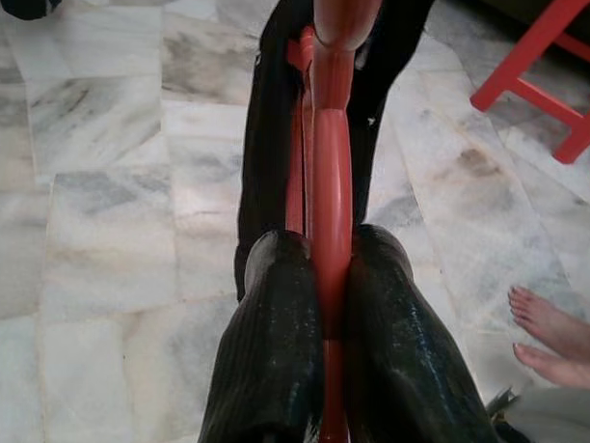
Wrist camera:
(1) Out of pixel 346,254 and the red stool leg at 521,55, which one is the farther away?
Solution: The red stool leg at 521,55.
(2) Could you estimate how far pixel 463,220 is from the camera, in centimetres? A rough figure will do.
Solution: 99 cm.
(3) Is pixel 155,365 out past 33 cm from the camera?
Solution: Yes.
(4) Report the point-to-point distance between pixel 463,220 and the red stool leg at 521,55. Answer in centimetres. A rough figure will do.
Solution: 47 cm.
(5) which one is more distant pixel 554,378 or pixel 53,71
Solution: Pixel 53,71.
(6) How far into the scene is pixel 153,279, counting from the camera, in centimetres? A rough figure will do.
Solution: 82 cm.
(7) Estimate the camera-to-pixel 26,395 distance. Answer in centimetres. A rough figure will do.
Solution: 70 cm.
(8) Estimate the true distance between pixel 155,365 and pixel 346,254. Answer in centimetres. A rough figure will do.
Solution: 77 cm.
